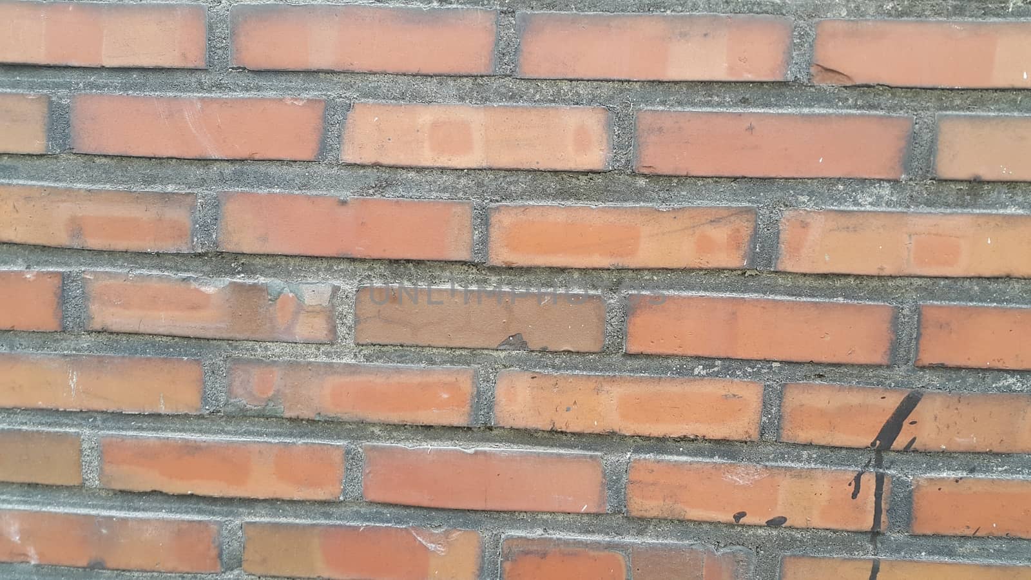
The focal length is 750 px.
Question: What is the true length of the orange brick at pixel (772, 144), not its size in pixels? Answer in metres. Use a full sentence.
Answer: The estimated length of the orange brick at pixel (772, 144) is 0.220 metres.

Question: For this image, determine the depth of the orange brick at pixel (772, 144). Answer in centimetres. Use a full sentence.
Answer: Relative to the camera, the orange brick at pixel (772, 144) sits at a depth of 60.8 centimetres.

